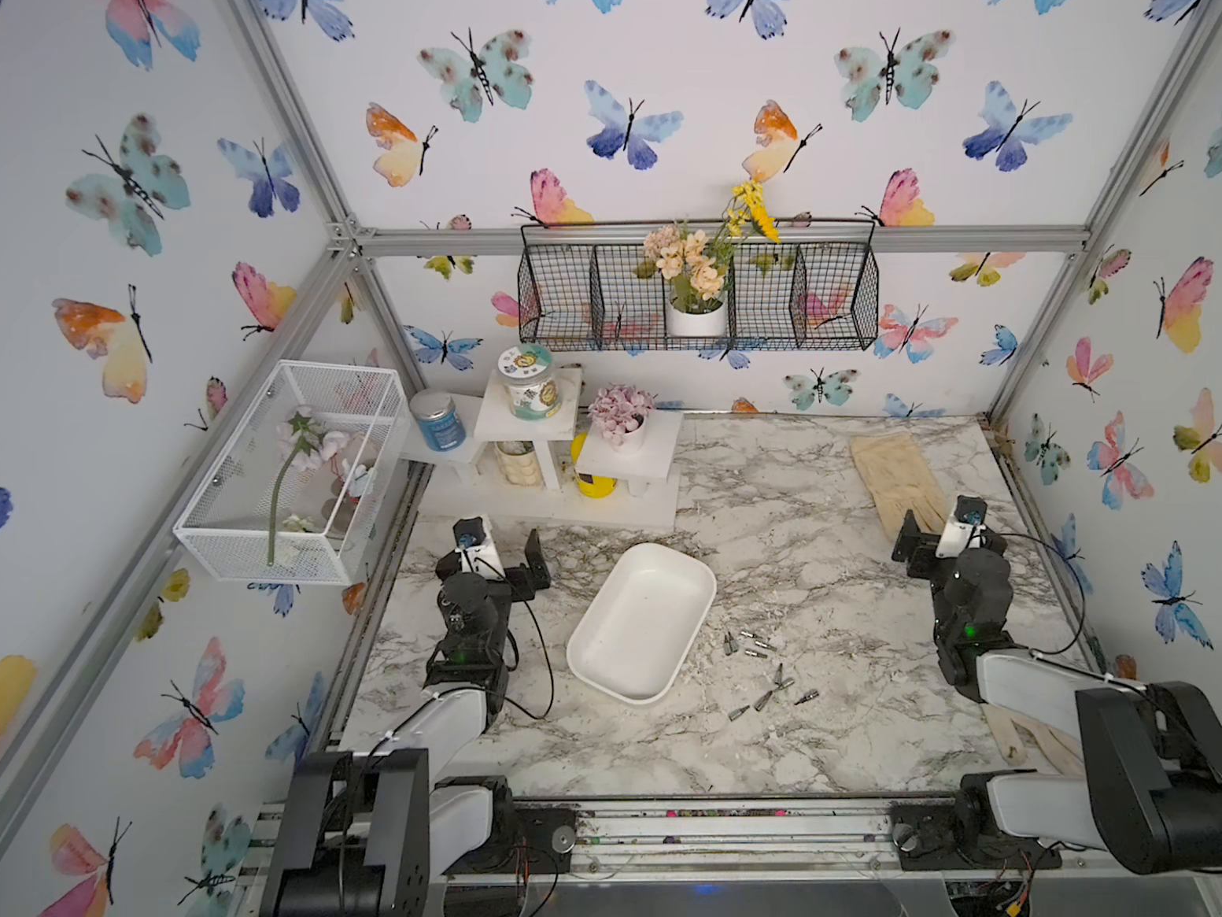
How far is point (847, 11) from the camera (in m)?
0.751
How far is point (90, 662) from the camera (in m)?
0.501
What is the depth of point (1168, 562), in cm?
82.8
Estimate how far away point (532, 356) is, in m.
0.875
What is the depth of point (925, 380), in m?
1.179
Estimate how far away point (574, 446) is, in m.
0.991
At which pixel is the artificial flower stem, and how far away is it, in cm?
(308, 447), 75.9 cm
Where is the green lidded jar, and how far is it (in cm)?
(532, 392), 86.5 cm
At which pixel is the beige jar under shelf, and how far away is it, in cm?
(519, 464), 105.9 cm
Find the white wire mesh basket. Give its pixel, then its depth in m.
(300, 471), 0.757 m
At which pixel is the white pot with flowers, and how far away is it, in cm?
(695, 262), 82.7 cm
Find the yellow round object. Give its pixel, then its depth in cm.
(597, 488), 105.9 cm
